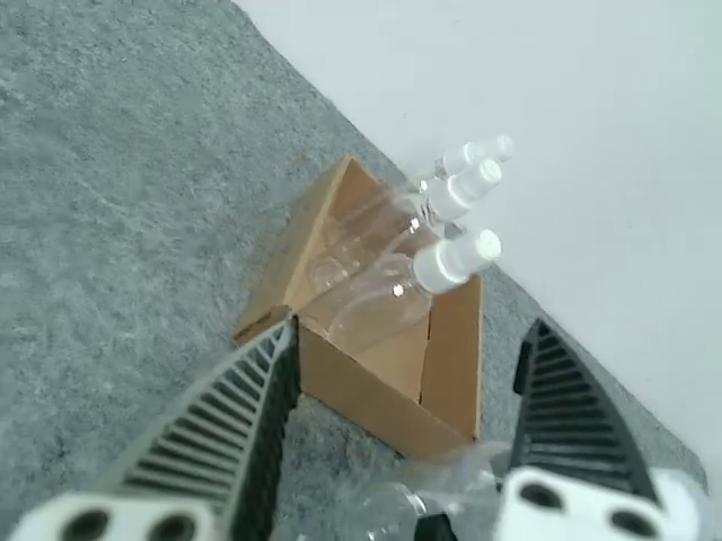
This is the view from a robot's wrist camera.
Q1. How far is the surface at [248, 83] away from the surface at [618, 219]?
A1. ~38.3 centimetres

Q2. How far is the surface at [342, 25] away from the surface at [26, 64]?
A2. ~26.3 centimetres

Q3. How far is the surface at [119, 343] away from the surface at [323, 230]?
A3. ~18.0 centimetres

